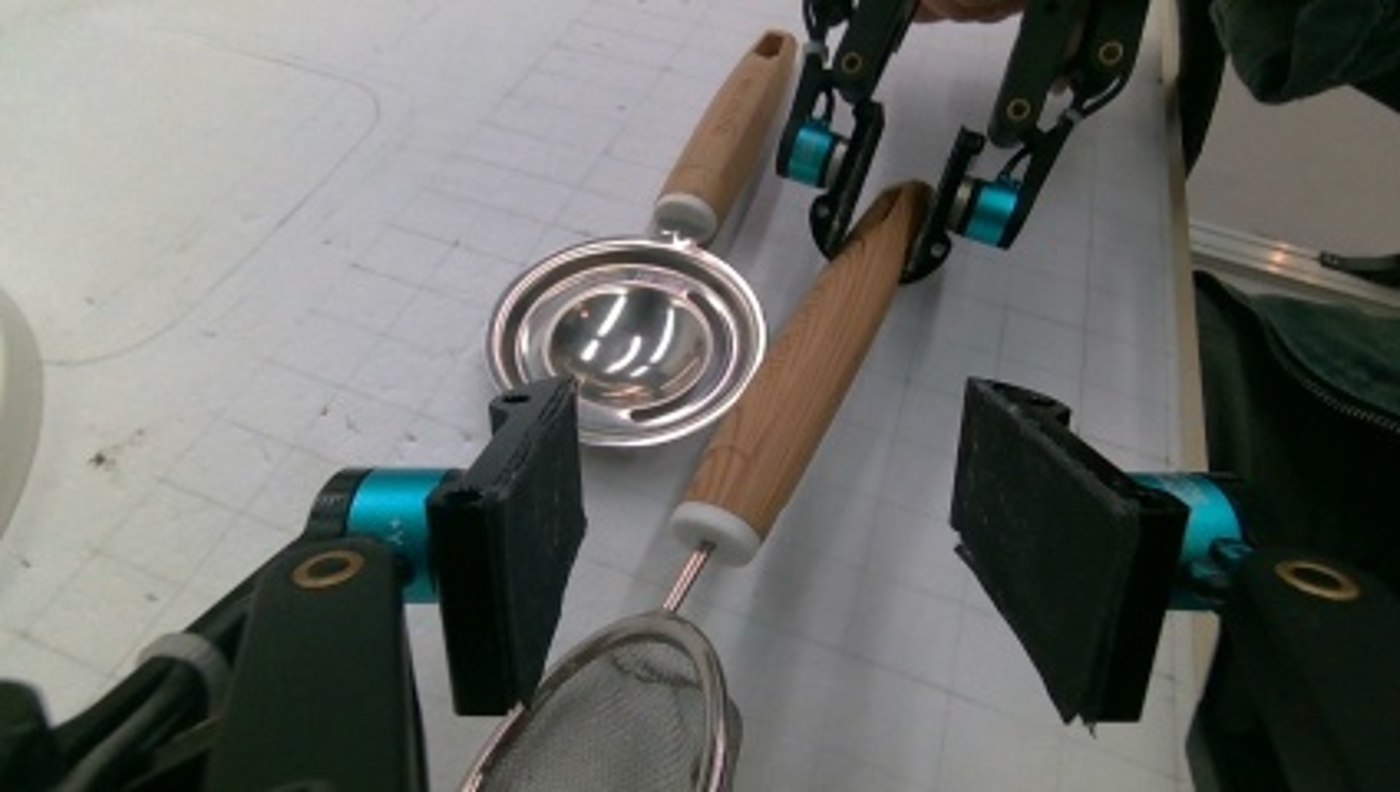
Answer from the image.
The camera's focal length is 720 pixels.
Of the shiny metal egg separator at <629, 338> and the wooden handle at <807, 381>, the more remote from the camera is the shiny metal egg separator.
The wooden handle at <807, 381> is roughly 1.8cm across.
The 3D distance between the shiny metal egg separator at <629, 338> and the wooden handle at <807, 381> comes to 5.8cm.
